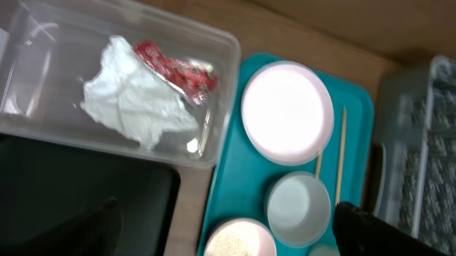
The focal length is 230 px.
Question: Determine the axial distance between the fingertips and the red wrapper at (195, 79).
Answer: Something like 30.1 centimetres.

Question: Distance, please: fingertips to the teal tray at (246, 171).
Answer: 32.8 centimetres.

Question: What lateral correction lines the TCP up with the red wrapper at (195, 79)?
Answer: It's 5.4 centimetres to the left.

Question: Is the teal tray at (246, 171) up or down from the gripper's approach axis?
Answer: You'd move down.

